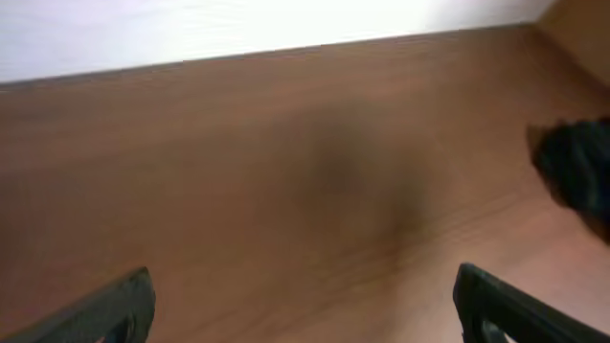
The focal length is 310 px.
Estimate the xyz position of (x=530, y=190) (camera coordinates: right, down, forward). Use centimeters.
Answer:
(37.6, 3.1, 51.1)

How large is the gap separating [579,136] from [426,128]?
263 millimetres

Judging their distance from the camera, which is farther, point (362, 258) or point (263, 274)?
point (362, 258)

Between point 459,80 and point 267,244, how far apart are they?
524 millimetres

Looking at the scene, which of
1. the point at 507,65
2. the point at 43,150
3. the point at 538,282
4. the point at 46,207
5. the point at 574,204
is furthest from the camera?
the point at 507,65

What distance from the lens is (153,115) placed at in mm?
429

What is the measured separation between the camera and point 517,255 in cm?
43.7

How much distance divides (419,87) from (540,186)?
0.268m

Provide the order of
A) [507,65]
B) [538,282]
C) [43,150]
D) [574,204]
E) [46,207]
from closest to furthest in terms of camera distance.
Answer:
[46,207] → [43,150] → [538,282] → [574,204] → [507,65]

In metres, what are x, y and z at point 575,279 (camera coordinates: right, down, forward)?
(0.385, 0.154, 0.437)

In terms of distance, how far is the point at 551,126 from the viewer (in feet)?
2.038

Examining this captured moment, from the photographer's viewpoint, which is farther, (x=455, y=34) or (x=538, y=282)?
(x=455, y=34)

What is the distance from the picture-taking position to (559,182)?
0.527 metres

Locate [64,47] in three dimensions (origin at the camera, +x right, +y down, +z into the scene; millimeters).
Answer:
(-315, -163, 405)

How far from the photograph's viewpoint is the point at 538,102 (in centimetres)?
65.8

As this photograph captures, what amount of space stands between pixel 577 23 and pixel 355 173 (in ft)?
2.625

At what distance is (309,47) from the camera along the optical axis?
1.915 feet

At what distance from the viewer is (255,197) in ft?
1.301

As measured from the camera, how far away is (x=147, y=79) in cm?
46.0

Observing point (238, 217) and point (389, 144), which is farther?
point (389, 144)

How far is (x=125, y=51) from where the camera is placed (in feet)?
1.454

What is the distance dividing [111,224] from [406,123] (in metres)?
0.454

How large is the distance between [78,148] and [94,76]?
0.126m
